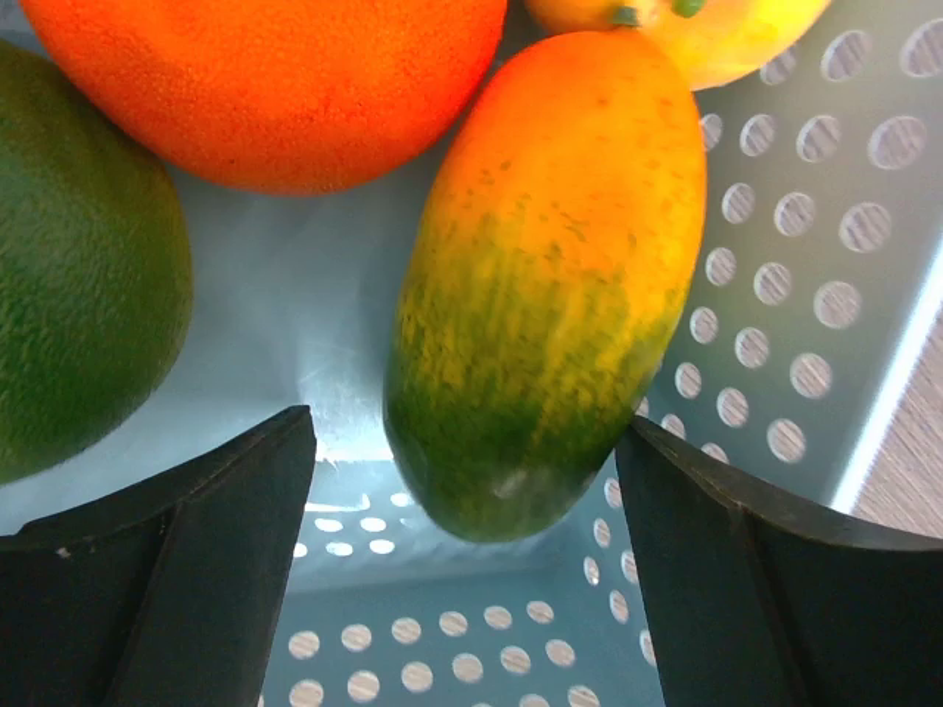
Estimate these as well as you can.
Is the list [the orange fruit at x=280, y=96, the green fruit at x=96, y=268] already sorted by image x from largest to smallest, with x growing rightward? Yes.
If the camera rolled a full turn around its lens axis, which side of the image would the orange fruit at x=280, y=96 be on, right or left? Left.
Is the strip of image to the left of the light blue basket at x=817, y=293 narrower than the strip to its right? No.
